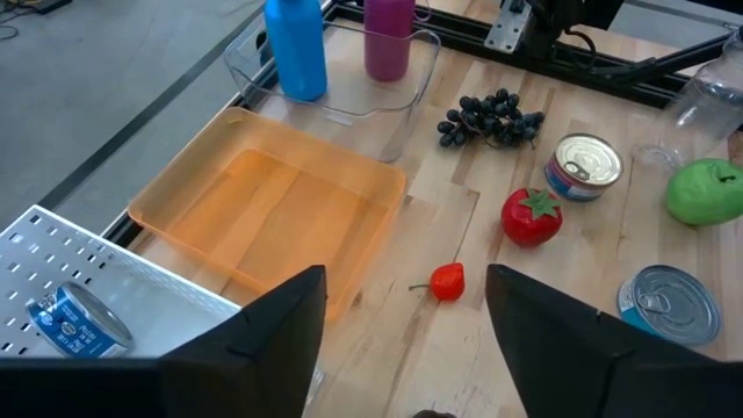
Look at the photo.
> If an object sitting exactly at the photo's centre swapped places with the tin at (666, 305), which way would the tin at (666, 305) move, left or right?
left
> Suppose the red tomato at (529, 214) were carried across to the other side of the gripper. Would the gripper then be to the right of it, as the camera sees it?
yes
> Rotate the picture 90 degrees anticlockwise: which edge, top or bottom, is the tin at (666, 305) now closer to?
top
